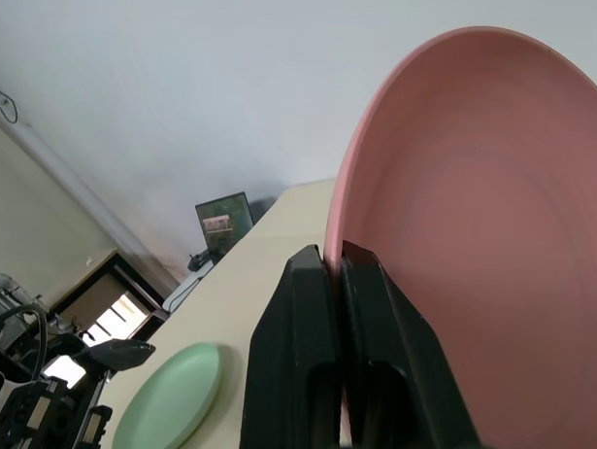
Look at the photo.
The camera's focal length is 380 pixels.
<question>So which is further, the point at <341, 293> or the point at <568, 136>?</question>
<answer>point at <568, 136></answer>
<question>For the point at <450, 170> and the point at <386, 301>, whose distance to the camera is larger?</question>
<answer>point at <450, 170></answer>
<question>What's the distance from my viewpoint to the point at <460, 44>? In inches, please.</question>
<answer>4.9</answer>
